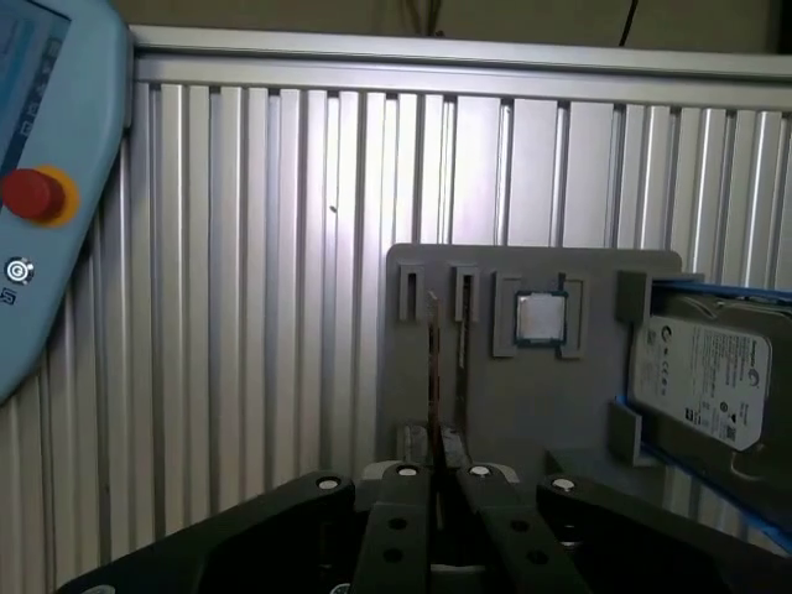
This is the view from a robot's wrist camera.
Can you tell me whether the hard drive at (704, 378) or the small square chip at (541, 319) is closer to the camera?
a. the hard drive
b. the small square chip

a.

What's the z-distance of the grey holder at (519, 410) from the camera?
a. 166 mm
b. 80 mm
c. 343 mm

c.

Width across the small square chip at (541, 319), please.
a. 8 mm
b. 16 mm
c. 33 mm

c.

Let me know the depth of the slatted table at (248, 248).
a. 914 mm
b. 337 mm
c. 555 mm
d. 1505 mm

b.

